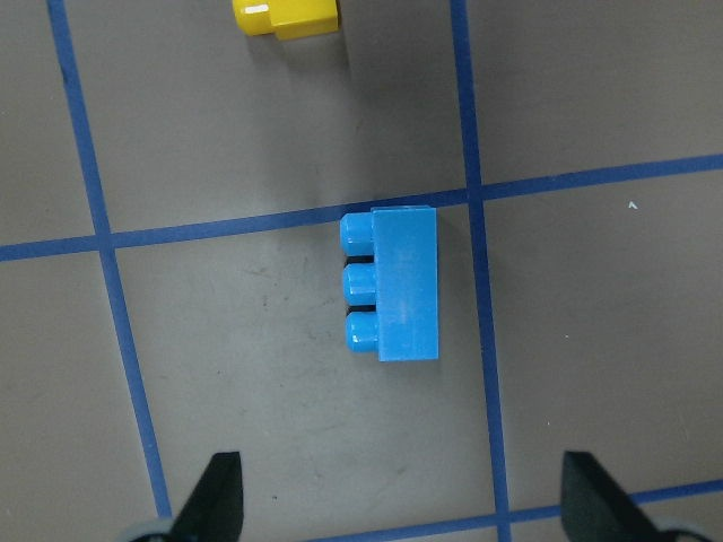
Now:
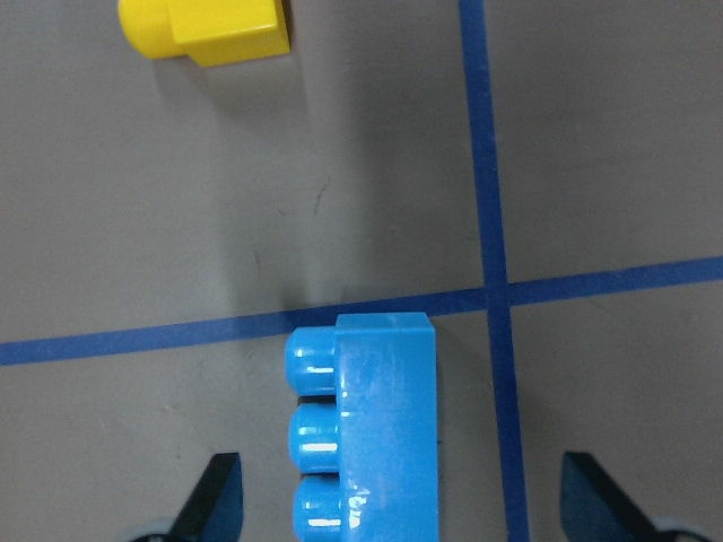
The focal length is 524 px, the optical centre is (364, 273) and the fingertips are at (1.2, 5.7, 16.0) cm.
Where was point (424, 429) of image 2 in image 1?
[430, 274]
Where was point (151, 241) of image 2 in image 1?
[244, 159]
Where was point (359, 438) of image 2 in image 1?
[389, 281]
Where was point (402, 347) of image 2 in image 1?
[416, 221]
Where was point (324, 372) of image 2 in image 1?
[366, 241]
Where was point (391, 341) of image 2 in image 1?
[409, 217]
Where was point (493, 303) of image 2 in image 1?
[472, 198]
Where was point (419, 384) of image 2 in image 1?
[427, 245]
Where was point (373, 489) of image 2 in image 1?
[398, 312]
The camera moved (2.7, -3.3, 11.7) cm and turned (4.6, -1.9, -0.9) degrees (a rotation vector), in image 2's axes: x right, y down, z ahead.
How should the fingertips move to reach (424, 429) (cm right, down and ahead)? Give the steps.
Same point in image 1: (430, 274)
Lens distortion: small
With the camera's turn undone = (430, 274) rotated by (-4.6, 1.9, 0.9) degrees = (448, 317)
Disparity in y = 317 - 429 = -112 px
Pixels from centre = 317 - 273 = 44 px
Depth = (focal length · move down - pixels from centre · move ahead) / disparity = (524 · (-3.3) - 44 · 11.7) / (-112) = (-1729.2 - 514.8) / (-112) = -2244 / (-112) = 20.0 cm
Right of the camera = (x - centre x) · depth / focal length = (424 - 364) · 20.0 / 524 = 2.3 cm
Down from the camera = (y - centre y) · depth / focal length = (429 - 273) · 20.0 / 524 = 6.0 cm
From the fingertips = (right, down, depth) - fingertips = (2.3, 6.0, 20.0) - (1.2, 5.7, 16.0) = (1.1, 0.3, 4.0) cm
Between the fingers? no
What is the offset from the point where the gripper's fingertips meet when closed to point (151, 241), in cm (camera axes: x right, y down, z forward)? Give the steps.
Same point in image 1: (244, 159)
Lens distortion: small
With the camera's turn undone = (244, 159) rotated by (-4.6, 1.9, 0.9) degrees = (265, 201)
Disparity in x = 265 - 151 = 114 px
Pixels from centre = 265 - 364 = -99 px
Depth = (focal length · move right - pixels from centre · move ahead) / disparity = (524 · 2.7 - (-99) · 11.7) / 114 = (1414.8 - (-1158.3)) / 114 = 2573.1 / 114 = 22.6 cm
Right of the camera = (x - centre x) · depth / focal length = (151 - 364) · 22.6 / 524 = -9.2 cm
Down from the camera = (y - centre y) · depth / focal length = (241 - 273) · 22.6 / 524 = -1.4 cm
From the fingertips = (right, down, depth) - fingertips = (-9.2, -1.4, 22.6) - (1.2, 5.7, 16.0) = (-10.4, -7.1, 6.6) cm
Between the fingers? no
